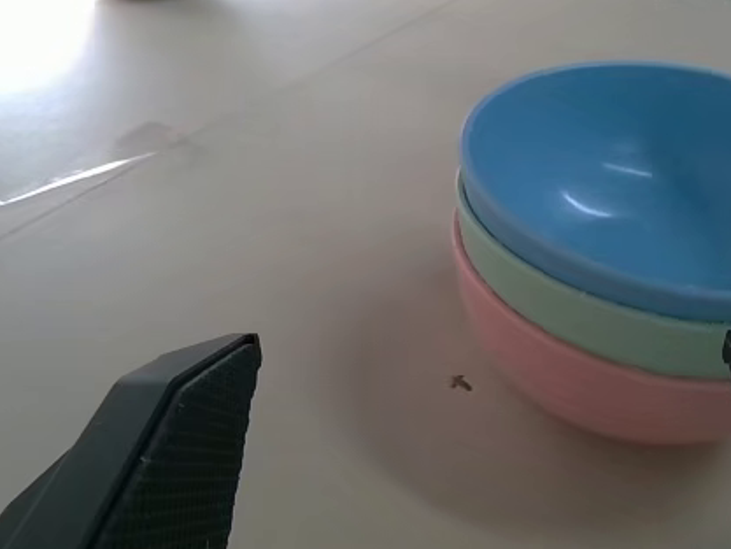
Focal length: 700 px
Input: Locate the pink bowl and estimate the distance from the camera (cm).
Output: (588, 388), 18 cm
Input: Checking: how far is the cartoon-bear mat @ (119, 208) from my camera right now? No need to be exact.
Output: no cartoon-bear mat in view
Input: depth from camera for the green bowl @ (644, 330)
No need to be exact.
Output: 16 cm
